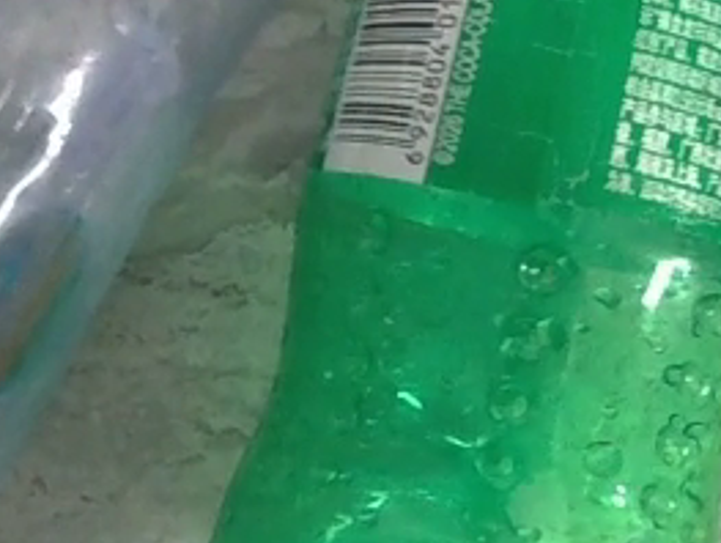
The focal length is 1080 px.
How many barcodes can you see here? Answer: Just one barcode
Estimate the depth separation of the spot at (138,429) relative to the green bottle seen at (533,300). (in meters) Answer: about 0.048 m
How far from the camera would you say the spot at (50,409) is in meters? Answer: about 0.156 m
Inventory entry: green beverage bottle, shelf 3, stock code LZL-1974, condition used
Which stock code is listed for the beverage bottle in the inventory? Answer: LZL-1974
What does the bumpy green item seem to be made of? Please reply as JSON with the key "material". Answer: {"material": "plastic"}
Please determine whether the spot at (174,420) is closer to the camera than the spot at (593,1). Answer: no
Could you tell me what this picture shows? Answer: It is a close-up of a translucent green bottle with a label and barcode, next to a clear, shiny plastic-looking object on a mottled grey surface.
